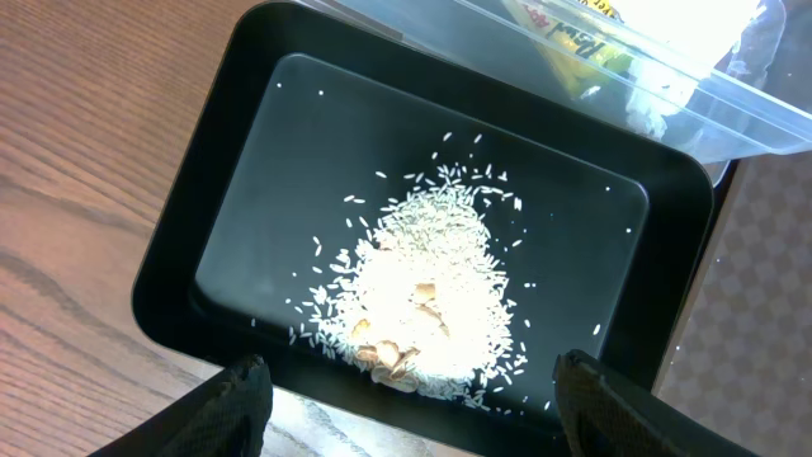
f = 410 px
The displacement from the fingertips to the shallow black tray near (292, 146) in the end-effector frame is 69 millimetres to the left, 8 millimetres up and 171 millimetres forward.
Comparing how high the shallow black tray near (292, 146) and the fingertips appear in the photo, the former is higher.
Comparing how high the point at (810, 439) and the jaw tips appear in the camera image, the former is lower.
